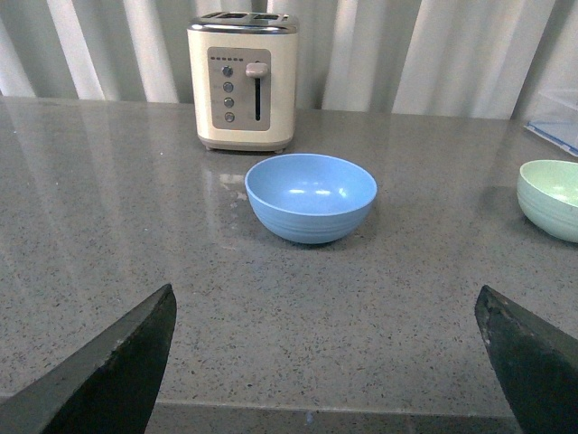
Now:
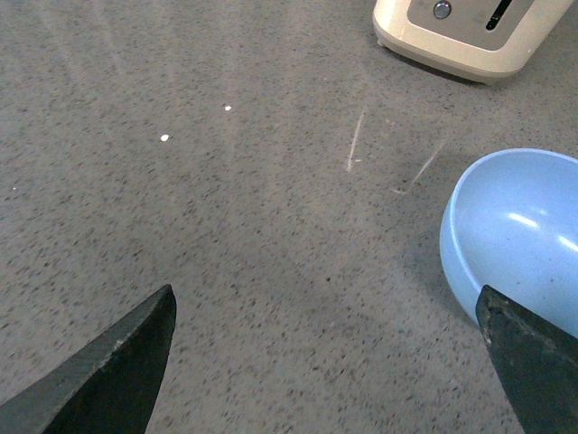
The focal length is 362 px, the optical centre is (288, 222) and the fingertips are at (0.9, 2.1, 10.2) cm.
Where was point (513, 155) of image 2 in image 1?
[273, 161]
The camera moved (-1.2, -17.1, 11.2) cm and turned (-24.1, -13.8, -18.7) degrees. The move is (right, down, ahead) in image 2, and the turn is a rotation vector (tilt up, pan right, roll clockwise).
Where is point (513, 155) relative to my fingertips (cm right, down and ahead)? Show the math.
In image 1: (273, 161)
Lens distortion: small
With the camera's turn undone = (273, 161) rotated by (24.1, 13.8, 18.7) degrees = (420, -7)
Disparity in y = -7 - 155 = -162 px
Pixels from centre = -7 - 222 = -229 px
Depth = (focal length * move down - pixels from centre * move ahead) / disparity = (362 * (-17.1) - (-229) * 11.2) / (-162) = (-6190.2 - (-2564.8)) / (-162) = -3625.4 / (-162) = 22.4 cm
Right of the camera ~ 14.1 cm
Down from the camera ~ -4.2 cm
From the fingertips = (right, down, depth) - fingertips = (14.1, -4.2, 22.4) - (0.9, 2.1, 10.2) = (13.2, -6.3, 12.2) cm
Between the fingers? no
